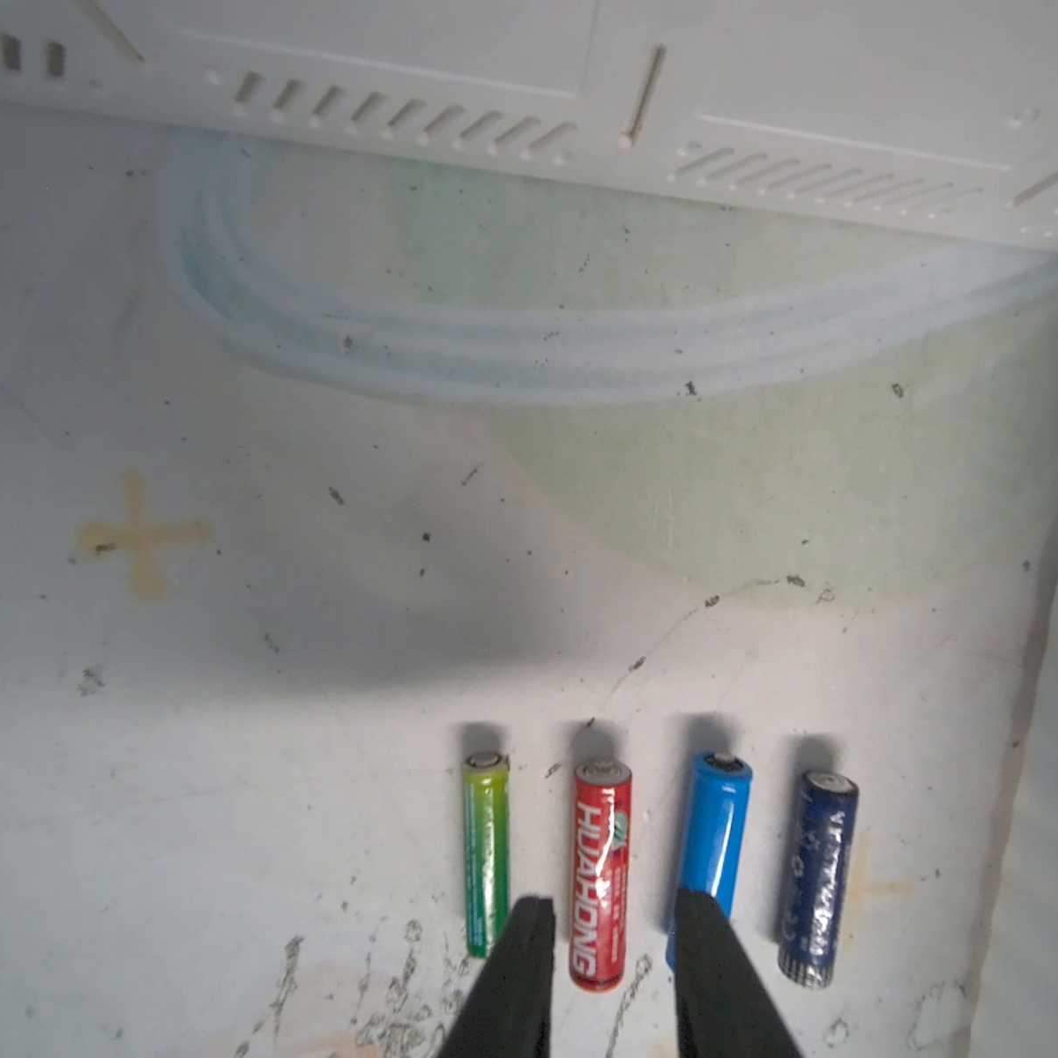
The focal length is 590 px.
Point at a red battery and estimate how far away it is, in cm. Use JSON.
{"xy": [599, 777], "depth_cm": 13.2}
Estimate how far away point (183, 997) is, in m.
0.135
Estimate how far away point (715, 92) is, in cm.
9.1
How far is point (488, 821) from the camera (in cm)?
13.1
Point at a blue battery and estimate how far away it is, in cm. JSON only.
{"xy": [811, 920], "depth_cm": 14.3}
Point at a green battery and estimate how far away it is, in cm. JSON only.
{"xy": [488, 765], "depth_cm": 13.1}
